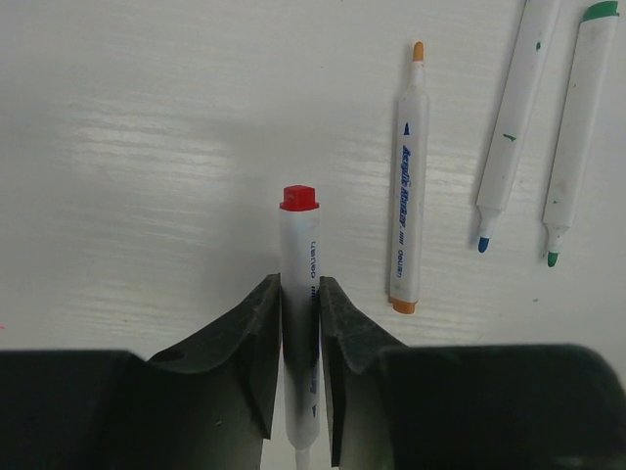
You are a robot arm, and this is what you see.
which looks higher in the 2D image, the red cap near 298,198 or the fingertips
the red cap near 298,198

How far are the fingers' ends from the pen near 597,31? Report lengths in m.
approximately 0.16m

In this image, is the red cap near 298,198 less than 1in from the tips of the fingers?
no

